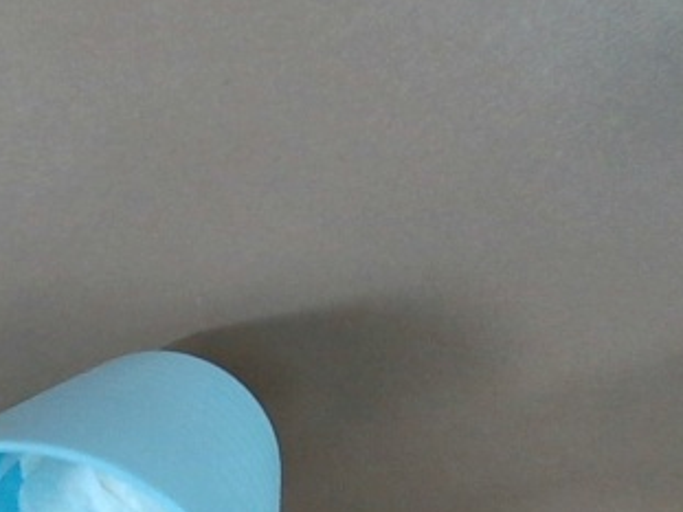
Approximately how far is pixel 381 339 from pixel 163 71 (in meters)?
0.086

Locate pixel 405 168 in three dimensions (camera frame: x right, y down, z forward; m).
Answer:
(0.015, -0.021, 0.210)

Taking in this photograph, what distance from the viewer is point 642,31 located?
0.200 metres

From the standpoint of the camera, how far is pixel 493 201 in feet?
0.685

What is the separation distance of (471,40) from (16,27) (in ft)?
0.372

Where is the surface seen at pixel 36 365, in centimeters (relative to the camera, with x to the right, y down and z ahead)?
(-8.2, 2.9, 22.5)

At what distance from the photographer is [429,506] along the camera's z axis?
22.2cm

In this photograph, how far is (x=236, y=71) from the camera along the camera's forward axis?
210 millimetres

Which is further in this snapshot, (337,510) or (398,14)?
(337,510)

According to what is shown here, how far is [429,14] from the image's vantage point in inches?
8.01

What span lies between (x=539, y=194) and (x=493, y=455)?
0.068 metres

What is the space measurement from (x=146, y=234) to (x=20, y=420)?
77 mm

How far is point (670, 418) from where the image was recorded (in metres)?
0.213

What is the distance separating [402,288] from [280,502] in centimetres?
6.0

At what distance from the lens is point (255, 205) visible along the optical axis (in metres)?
0.214

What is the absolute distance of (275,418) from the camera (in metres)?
0.222

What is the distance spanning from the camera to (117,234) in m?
0.218

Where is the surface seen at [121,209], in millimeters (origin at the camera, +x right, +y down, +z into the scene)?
(-56, -12, 217)

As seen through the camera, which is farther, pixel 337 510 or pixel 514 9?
pixel 337 510

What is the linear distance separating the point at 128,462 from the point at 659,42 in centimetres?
15.1
